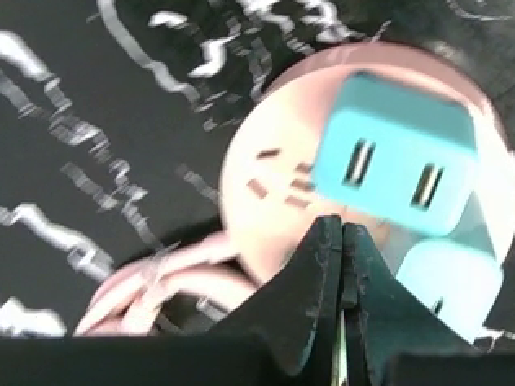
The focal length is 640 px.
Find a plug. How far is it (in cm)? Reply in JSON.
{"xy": [395, 162], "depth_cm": 15.8}
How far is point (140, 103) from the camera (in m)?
0.241
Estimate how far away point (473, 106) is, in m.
0.199
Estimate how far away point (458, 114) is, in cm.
17.3
